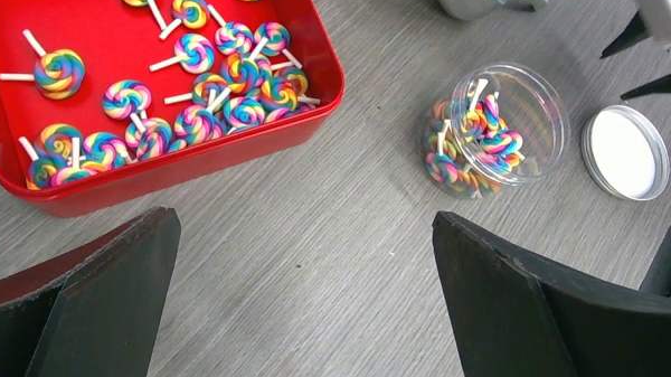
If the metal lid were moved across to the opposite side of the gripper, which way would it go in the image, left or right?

Left.

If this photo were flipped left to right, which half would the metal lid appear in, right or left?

Left.

